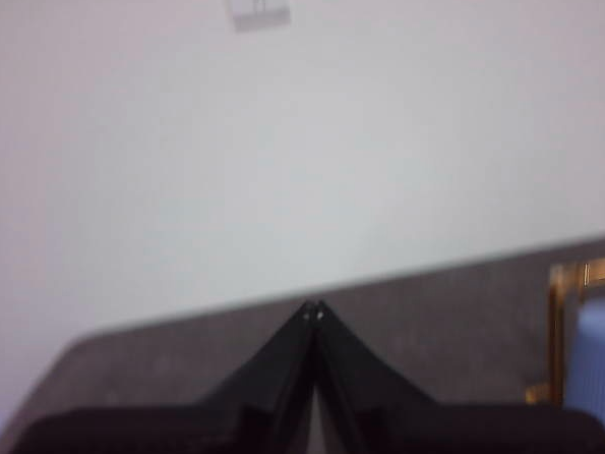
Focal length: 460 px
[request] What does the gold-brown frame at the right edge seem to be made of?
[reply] It looks like it could be wood or gold-coloured metal.
[request] Compute the depth of pixel [557, 295] in camera coordinates. [cm] Tell me briefly.
[reply] I'd say 39.7 cm.
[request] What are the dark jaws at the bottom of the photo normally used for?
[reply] Gripping and picking up objects
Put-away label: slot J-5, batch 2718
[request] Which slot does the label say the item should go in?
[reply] The label says it should go in slot J-5.
[request] Would pixel [413, 303] be more than 200 cm from the camera in this shot? True or false?
[reply] False.
[request] Guess how far pixel [339, 408] is from the lens. [cm] Tell me briefly.
[reply] It's 8.7 cm away.
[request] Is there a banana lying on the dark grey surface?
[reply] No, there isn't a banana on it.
[request] The wall socket seen at [256, 0] is how far from the camera (cm)? Tell me briefly.
[reply] 67.4 cm from the camera.
